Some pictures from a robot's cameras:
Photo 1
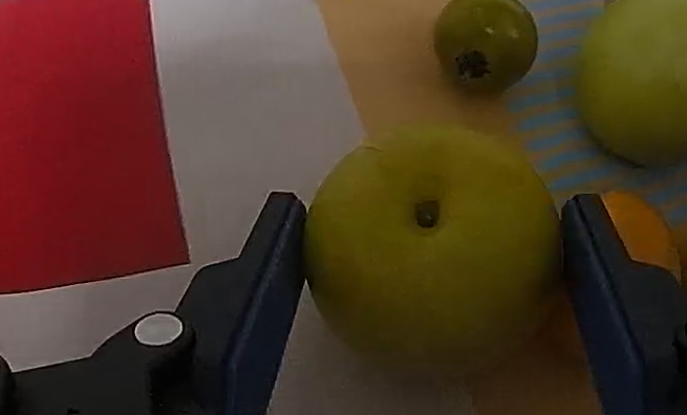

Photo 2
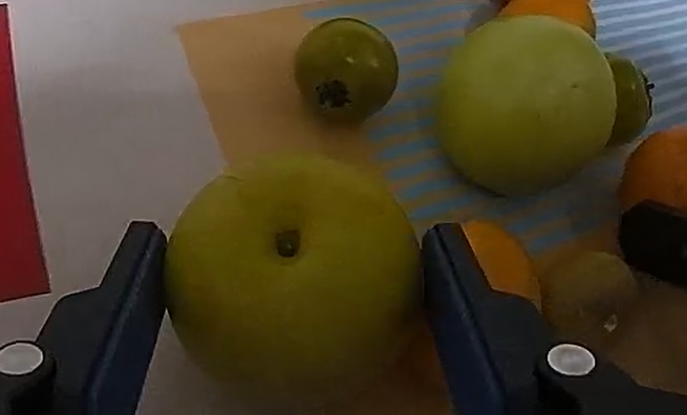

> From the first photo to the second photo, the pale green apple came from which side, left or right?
right
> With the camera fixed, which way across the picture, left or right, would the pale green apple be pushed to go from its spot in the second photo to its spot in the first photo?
right
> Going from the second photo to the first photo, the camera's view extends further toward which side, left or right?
left
